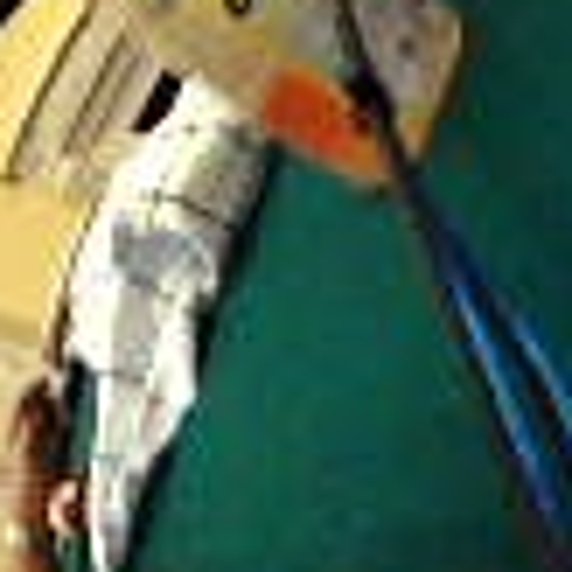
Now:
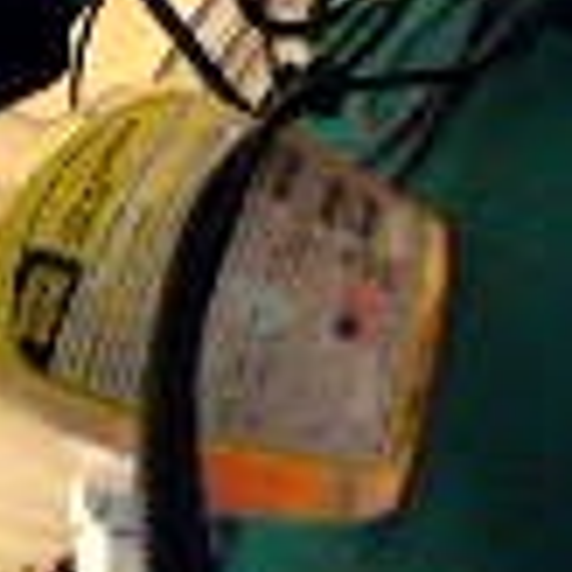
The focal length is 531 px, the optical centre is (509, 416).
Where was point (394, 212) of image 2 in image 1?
[434, 1]
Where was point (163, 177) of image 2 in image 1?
out of view
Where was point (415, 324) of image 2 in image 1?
[442, 63]
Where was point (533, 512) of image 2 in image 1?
[510, 140]
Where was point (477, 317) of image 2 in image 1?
[479, 67]
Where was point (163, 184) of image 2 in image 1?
out of view
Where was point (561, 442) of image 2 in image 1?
[529, 105]
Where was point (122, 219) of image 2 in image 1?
out of view
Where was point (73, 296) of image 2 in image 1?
out of view
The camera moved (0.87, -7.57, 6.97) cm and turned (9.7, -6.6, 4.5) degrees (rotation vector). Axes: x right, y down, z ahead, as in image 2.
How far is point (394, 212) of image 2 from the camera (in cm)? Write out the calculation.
Match in image 1: (434, 1)
Lens distortion: too large to triangulate
Depth by eye ~ 12.9 cm
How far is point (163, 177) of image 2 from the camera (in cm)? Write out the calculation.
Match in image 1: out of view, so can't triangulate
Depth by eye ~ 8.9 cm
